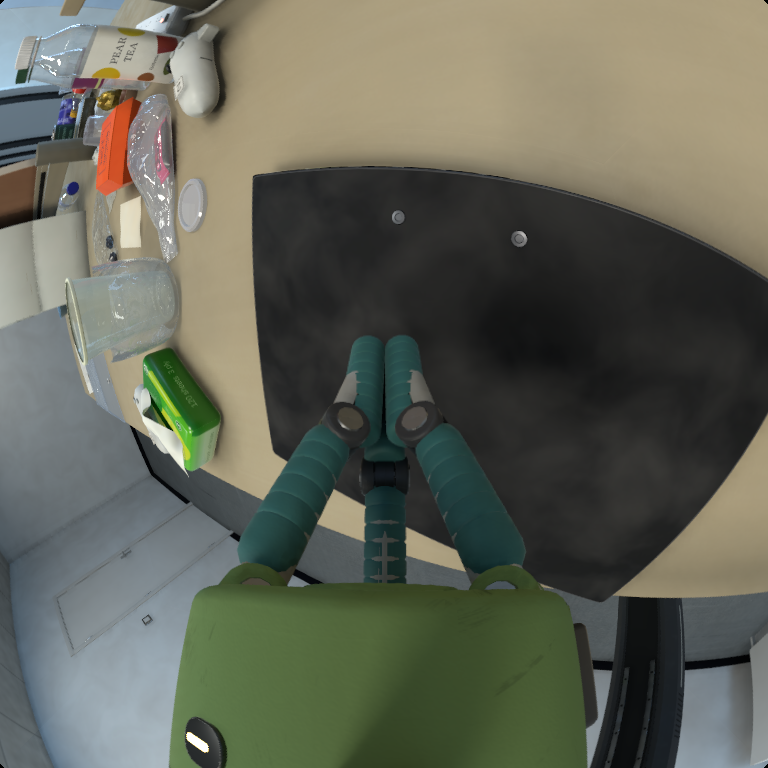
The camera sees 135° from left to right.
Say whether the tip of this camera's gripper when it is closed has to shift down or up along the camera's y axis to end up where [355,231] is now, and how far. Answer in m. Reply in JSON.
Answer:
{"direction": "up", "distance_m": 0.072}

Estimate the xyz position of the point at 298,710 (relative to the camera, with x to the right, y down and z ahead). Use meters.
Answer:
(-0.009, 0.036, 0.022)

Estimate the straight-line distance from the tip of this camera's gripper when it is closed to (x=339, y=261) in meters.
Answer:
0.073

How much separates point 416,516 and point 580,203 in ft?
0.704

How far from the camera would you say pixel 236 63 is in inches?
6.22

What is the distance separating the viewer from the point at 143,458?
11.639 ft

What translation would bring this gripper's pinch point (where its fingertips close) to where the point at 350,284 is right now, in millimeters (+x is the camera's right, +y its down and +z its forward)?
(-18, -48, 37)

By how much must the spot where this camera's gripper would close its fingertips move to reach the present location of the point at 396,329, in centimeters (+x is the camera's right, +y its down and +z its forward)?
(0.6, -2.2, 3.5)

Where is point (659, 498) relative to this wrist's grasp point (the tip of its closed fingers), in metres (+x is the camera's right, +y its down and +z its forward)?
(0.146, 0.066, -0.008)

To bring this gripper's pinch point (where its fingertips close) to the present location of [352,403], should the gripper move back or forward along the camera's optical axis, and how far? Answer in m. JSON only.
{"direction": "back", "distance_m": 0.030}

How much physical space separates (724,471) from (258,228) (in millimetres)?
305

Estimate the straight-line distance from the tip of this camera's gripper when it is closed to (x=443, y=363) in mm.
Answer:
42

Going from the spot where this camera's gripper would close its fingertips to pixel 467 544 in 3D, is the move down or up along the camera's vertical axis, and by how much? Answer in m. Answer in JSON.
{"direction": "down", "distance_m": 0.038}

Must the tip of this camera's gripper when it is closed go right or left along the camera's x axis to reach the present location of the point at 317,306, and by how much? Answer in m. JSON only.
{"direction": "left", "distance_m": 0.040}

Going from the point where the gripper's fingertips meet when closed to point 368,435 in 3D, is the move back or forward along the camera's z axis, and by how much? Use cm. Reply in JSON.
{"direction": "back", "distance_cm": 3.2}

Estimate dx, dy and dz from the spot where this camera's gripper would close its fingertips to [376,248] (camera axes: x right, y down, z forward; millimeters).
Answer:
(-4, -61, 21)

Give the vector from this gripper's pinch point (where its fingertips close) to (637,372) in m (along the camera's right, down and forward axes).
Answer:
(0.108, 0.001, -0.020)

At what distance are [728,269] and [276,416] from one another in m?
0.302

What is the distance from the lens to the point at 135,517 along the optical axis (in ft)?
9.050

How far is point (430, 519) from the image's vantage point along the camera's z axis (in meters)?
0.216
